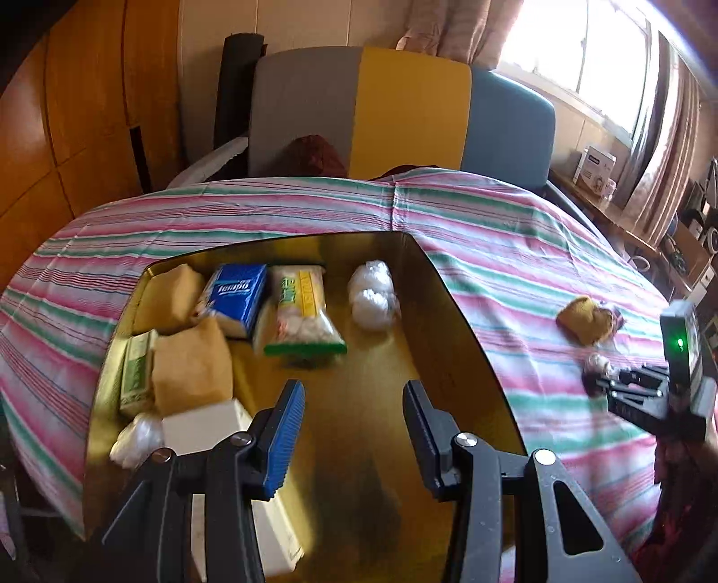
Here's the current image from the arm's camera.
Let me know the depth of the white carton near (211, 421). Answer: 12.7 cm
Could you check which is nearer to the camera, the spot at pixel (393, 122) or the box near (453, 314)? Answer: the box near (453, 314)
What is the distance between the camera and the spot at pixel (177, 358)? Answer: 16.2 cm
